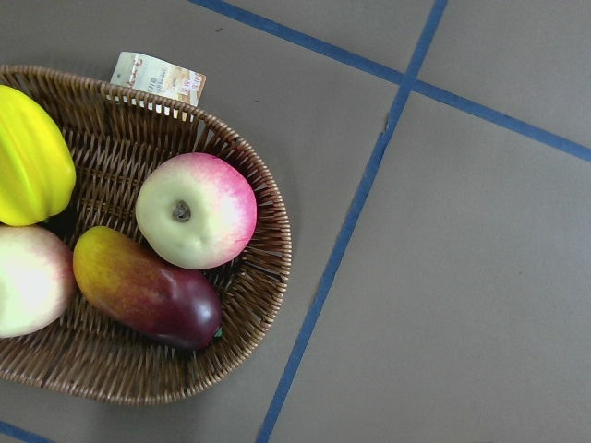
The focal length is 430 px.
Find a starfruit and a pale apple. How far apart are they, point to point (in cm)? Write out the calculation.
Starfruit: at (38, 171), depth ≈ 29.3 cm
Pale apple: at (196, 205), depth ≈ 27.1 cm
Offset in the image plane ≈ 11.6 cm
Depth offset = 29.3 - 27.1 = 2.2 cm
Distance = √(offset in the image plane² + depth offset²) = √(11.6² + 2.2²) = 11.8 cm
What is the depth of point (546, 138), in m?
0.355
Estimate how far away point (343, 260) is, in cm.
36.0
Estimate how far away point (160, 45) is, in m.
0.348
